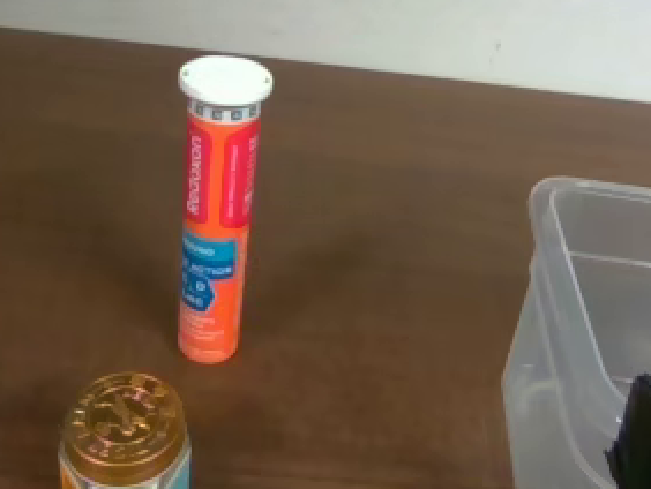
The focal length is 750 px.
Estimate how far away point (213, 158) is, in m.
0.282
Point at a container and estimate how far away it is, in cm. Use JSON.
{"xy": [222, 81], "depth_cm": 27.7}
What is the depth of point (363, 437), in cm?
30.7
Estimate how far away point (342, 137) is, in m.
0.529
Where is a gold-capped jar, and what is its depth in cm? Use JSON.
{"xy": [125, 434], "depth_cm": 23.8}
